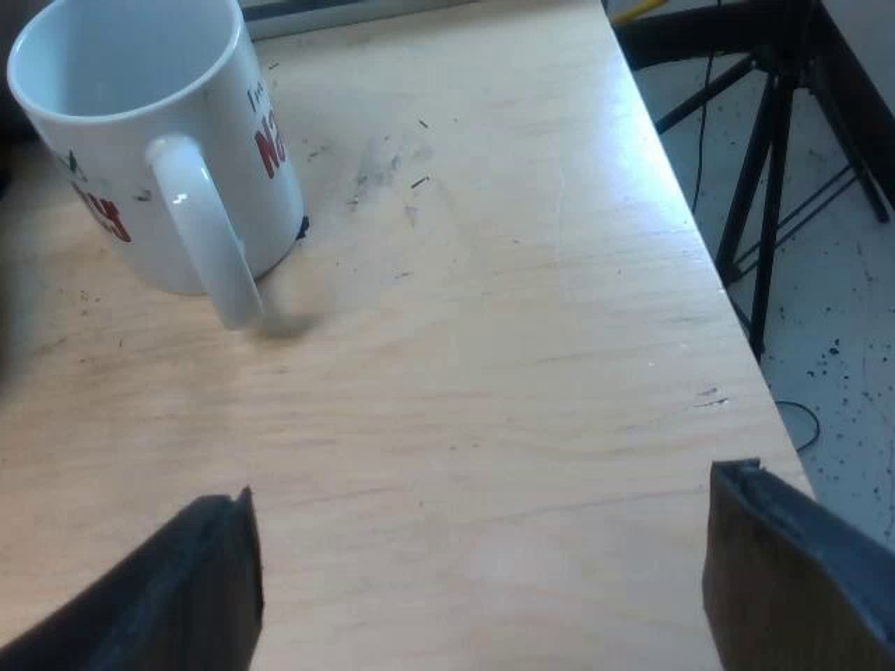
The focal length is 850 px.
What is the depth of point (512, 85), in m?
0.413
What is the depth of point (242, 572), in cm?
10.6
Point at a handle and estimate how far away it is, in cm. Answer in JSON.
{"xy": [213, 245], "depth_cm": 27.9}
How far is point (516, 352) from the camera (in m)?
0.329
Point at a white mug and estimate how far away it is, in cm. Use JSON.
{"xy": [129, 77], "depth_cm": 34.6}
